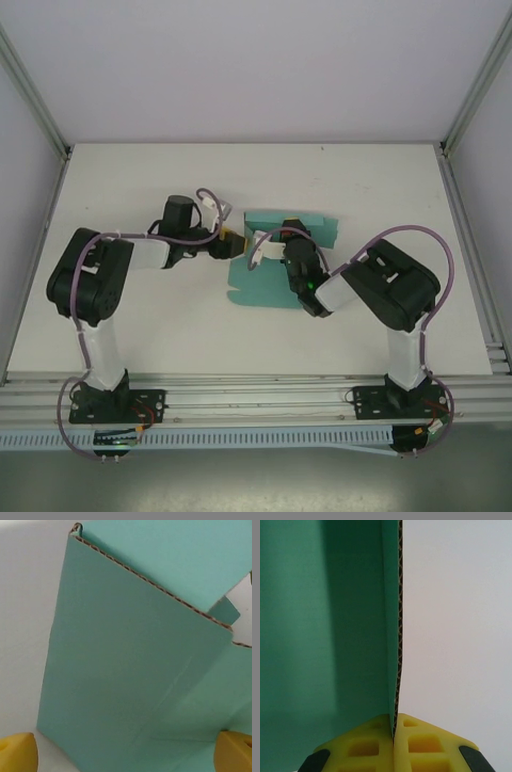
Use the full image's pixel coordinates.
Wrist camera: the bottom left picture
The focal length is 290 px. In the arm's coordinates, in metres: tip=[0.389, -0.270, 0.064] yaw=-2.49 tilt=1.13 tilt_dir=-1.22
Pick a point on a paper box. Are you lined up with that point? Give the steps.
Paper box: at (130, 656)
Spot straight below the gripper: (63, 771)
Offset right in the image ≈ -0.016 m (measured in the arm's xy plane; from this camera angle, the point appears right of the landing spot)
Offset up in the image ≈ 0.016 m
Image right, in the arm's axes = (cos(yaw), sin(yaw)) = (cos(-2.49), sin(-2.49)) = (-0.795, -0.606)
Image up, in the arm's axes = (-sin(yaw), cos(yaw)) = (0.606, -0.795)
Move = offset right * image right + offset up * image up = -0.016 * (-0.795, -0.606) + 0.016 * (0.606, -0.795) = (0.022, -0.003) m
New position = tip + move = (0.389, -0.270) + (0.022, -0.003) = (0.411, -0.273) m
Length of the move = sqrt(0.022^2 + (-0.003)^2) = 0.022 m
Lined up (within 0.02 m)? 0.022 >= 0.02, so no
